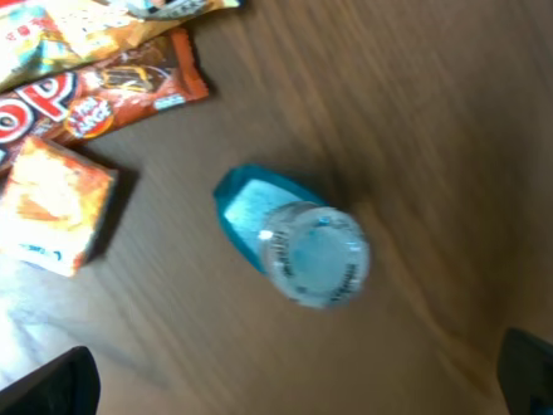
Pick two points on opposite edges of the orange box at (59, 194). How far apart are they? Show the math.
Real span ≈ 7.4 cm
Edges: (34, 263), (76, 152)
Apparent span = sqrt((76 - 34)^2 + (263 - 152)^2) = 119 px
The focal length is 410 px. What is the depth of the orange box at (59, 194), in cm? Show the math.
Distance = focal length * real span / apparent span = 410 * 7.4 / 119 = 25.5 cm
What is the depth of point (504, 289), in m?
0.34
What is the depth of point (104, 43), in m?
0.25
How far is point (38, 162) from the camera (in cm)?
24.1
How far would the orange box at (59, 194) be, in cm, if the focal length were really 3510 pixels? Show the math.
Distance = focal length * real span / apparent span = 3510 * 7.4 / 119 = 218.3 cm
